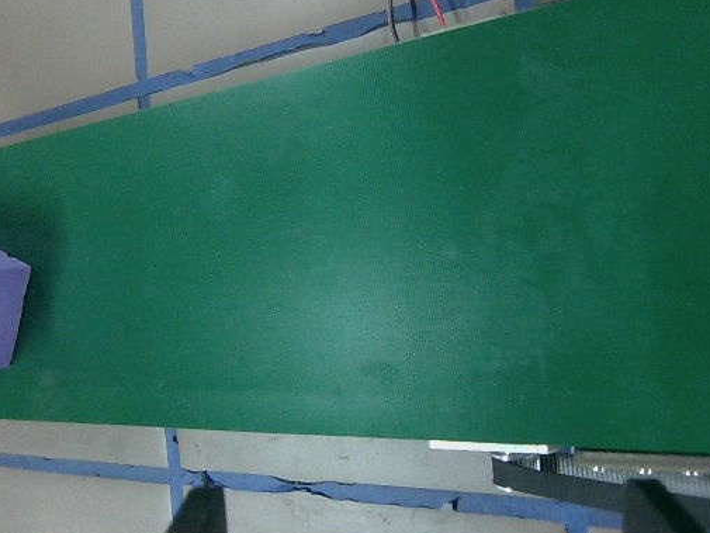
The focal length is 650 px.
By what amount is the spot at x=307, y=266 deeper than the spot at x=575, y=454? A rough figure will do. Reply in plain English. The depth gap between the spot at x=575, y=454 and the farther spot at x=307, y=266 is 4cm.
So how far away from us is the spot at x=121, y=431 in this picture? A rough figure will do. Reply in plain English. The spot at x=121, y=431 has a depth from the camera of 43cm.
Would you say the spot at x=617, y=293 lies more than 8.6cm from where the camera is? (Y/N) Y.
